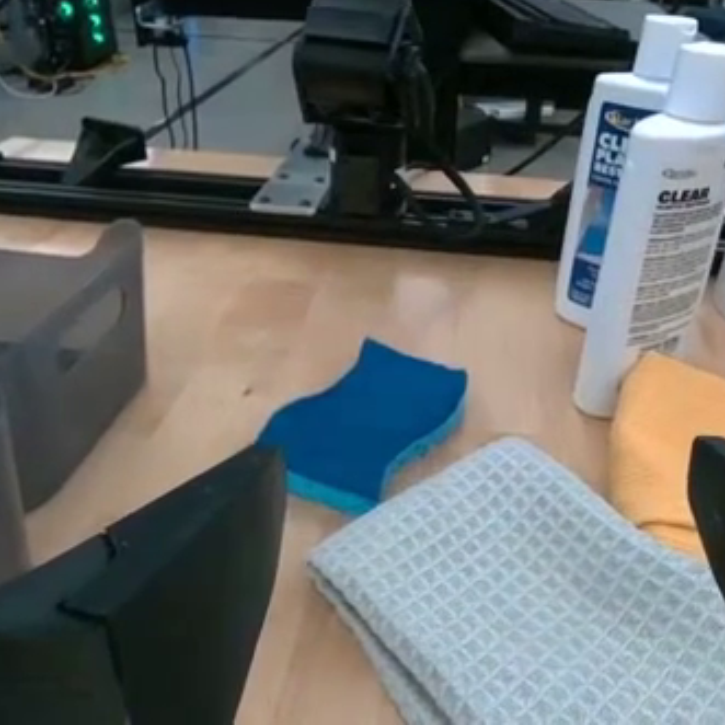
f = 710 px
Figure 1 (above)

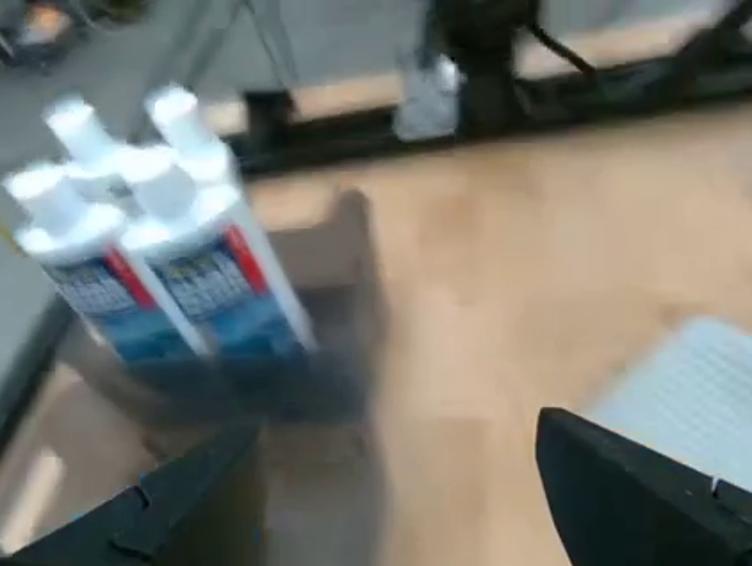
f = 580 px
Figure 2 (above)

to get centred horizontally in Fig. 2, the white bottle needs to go right.
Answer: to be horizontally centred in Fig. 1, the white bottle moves left.
